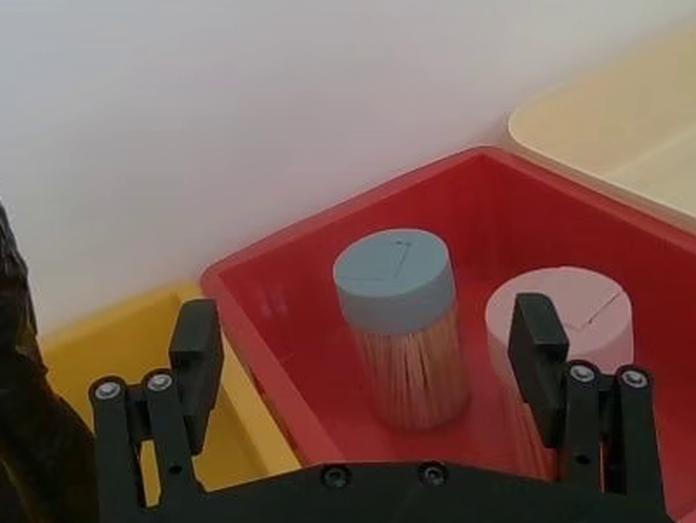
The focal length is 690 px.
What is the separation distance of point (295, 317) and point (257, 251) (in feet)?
0.137

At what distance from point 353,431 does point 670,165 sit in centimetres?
32.1

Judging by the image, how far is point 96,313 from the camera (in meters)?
0.339

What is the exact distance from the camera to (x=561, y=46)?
440 millimetres

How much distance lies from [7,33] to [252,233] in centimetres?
15.1

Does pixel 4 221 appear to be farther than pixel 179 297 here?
No

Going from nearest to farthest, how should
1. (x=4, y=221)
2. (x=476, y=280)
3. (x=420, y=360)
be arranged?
(x=4, y=221) → (x=420, y=360) → (x=476, y=280)

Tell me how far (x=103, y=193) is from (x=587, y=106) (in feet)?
1.027

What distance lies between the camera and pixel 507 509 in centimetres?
11.0

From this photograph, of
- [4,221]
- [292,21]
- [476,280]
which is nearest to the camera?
[4,221]

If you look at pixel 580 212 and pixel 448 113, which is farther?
pixel 448 113

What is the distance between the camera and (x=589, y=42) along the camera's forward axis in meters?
0.451

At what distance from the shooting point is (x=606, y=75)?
1.493 ft

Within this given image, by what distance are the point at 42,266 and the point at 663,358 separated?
297 millimetres

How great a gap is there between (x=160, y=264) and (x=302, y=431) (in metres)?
0.144

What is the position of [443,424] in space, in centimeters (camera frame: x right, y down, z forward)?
(4.5, 7.6, 32.1)

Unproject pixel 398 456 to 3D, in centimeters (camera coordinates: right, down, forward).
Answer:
(2.3, 8.8, 31.0)

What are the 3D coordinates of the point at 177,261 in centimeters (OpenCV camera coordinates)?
(-8.9, 0.0, 35.6)

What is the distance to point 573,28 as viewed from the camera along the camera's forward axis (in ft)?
1.441

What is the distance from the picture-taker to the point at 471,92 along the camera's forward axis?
41.7 centimetres

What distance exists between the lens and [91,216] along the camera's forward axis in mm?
324

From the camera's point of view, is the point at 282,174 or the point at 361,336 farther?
the point at 282,174

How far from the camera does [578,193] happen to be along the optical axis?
34.7cm
